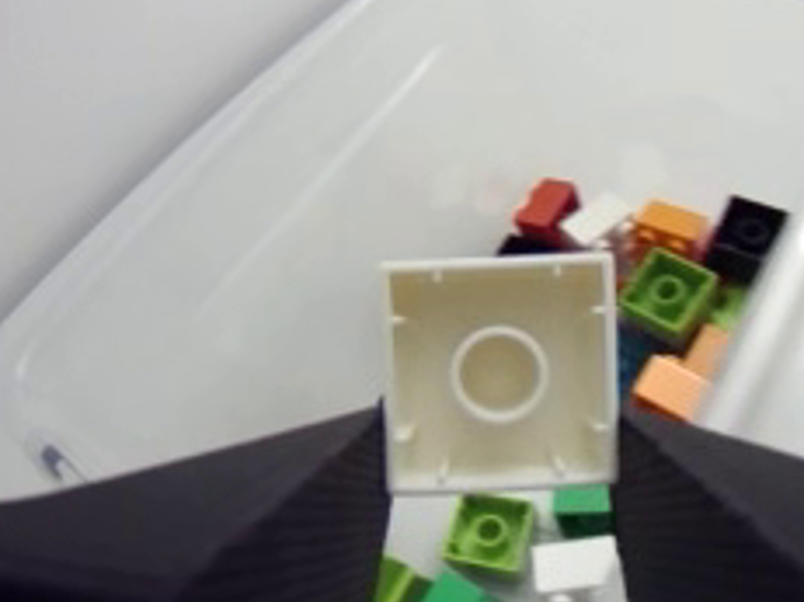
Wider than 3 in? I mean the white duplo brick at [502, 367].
no
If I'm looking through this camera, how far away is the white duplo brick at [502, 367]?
4 in
